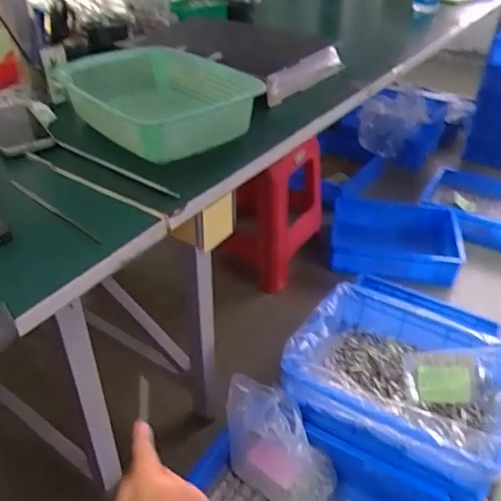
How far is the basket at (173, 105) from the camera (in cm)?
74.1
